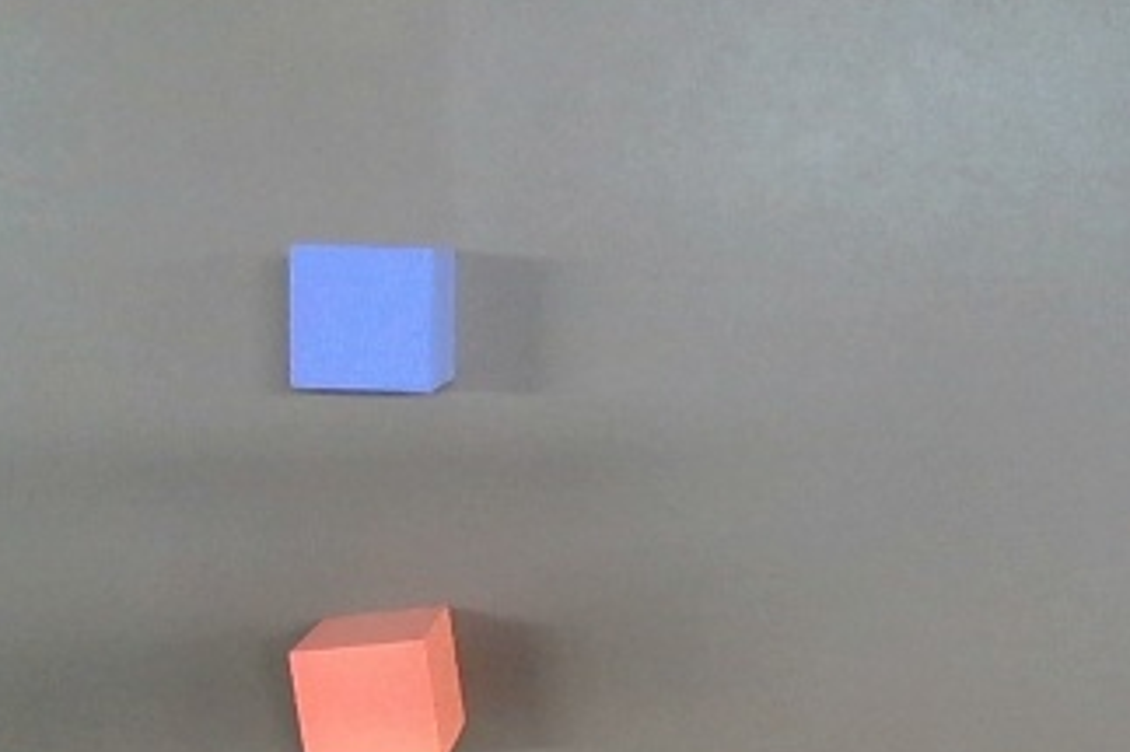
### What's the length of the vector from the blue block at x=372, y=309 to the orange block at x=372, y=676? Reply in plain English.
The direct distance between the blue block at x=372, y=309 and the orange block at x=372, y=676 works out to 6.4 in.

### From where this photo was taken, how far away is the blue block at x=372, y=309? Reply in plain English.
Relative to the camera, the blue block at x=372, y=309 sits at a depth of 22.4 in.

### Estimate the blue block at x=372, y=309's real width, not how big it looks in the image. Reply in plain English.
The width across the blue block at x=372, y=309 works out to 2.6 in.

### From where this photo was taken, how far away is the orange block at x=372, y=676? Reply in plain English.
The orange block at x=372, y=676 appears at a camera distance of 23.7 in.

